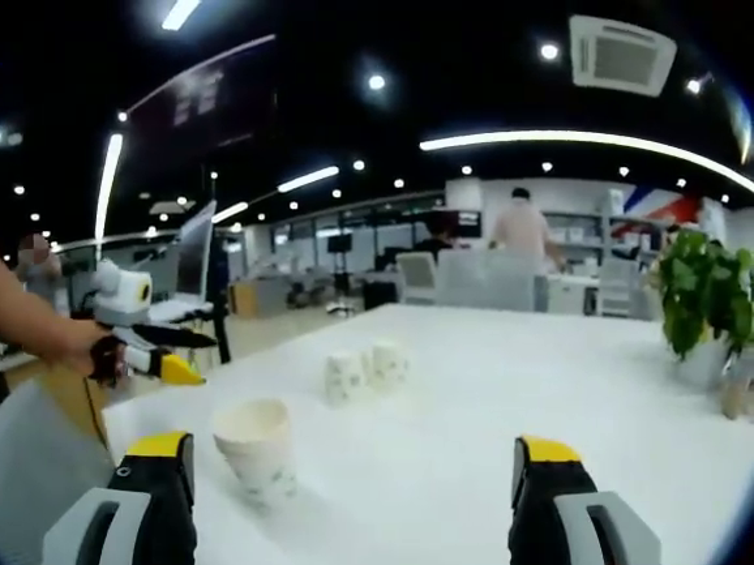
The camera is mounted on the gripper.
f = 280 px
Please work out how wide the white paper cup at 390,362 is. Measure in millimeters. Answer in a sentence. My estimate is 62 mm.
